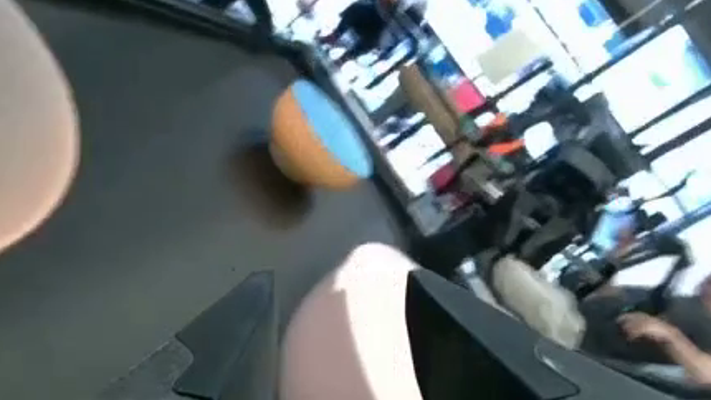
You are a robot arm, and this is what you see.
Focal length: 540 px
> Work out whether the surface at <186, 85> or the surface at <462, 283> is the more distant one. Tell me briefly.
The surface at <462, 283>.
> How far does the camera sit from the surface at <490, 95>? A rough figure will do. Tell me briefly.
Somewhere near 2.31m.
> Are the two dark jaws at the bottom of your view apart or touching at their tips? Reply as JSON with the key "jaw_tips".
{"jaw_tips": "apart"}
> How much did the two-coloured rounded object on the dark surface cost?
Can't tell from the photo
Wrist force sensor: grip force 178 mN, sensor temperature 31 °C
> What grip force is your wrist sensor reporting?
178 mN
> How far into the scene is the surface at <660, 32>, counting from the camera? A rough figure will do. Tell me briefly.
Estimated at 3.14m.
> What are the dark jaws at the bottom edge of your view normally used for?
Gripping and holding things
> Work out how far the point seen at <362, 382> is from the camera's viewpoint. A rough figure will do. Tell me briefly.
Maybe 0.22m.
